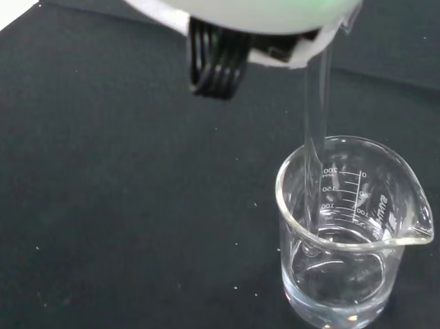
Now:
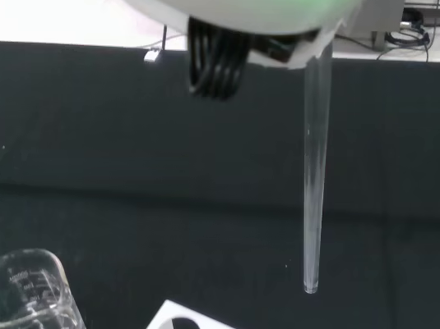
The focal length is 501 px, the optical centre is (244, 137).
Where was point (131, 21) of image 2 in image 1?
out of view
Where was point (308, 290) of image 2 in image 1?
out of view
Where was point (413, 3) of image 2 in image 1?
out of view
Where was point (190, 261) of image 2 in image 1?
out of view
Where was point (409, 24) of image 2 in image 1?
out of view
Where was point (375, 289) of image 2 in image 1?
out of view
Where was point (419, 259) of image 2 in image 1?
out of view
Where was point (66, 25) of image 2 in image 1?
out of view
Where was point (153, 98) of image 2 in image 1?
out of view
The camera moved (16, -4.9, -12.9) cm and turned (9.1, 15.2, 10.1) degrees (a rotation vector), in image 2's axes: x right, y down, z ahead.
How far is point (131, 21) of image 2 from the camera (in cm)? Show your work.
Same point in image 1: out of view, so can't triangulate
Depth by eye ≈ 231.3 cm
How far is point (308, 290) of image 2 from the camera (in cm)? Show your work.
Same point in image 1: out of view, so can't triangulate
Depth by eye ≈ 47.4 cm
